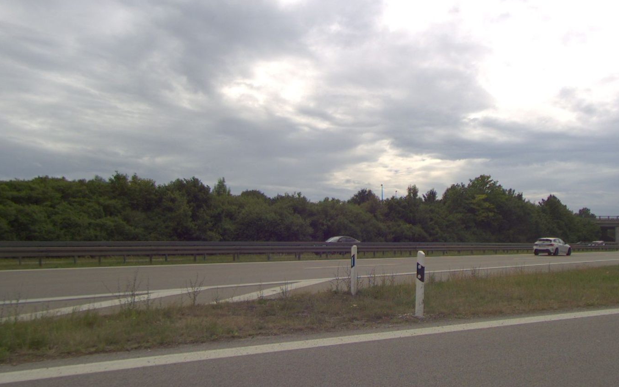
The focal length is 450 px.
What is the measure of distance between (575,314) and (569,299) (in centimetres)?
153

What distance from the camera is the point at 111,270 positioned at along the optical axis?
14247 millimetres

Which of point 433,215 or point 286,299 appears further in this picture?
point 433,215

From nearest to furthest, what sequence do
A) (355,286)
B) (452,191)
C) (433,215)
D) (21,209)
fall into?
(355,286)
(21,209)
(433,215)
(452,191)

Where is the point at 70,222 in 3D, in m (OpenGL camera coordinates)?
(-17.51, -2.10, -33.71)

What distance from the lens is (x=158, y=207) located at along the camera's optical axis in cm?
4119

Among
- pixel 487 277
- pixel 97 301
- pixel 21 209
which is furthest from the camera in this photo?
pixel 21 209

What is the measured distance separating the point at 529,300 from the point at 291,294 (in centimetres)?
464

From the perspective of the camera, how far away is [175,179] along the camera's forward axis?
43.7 m

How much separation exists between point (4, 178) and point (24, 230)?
6.68 metres

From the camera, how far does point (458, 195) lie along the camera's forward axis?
75680 millimetres

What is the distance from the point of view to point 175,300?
761cm

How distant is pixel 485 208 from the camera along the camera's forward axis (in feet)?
249

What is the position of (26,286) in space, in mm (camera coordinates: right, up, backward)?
(-6186, -1965, -10016)

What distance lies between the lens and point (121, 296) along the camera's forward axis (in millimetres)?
8690

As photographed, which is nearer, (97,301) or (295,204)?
(97,301)

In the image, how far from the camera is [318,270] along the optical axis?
1486cm

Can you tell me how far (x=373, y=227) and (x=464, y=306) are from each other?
49.5 meters

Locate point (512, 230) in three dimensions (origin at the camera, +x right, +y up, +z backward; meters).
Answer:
(35.72, -6.28, -78.02)

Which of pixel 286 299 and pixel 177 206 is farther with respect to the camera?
pixel 177 206

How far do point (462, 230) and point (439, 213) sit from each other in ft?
14.1

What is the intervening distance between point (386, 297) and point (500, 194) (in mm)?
75981

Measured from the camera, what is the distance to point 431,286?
10719 millimetres
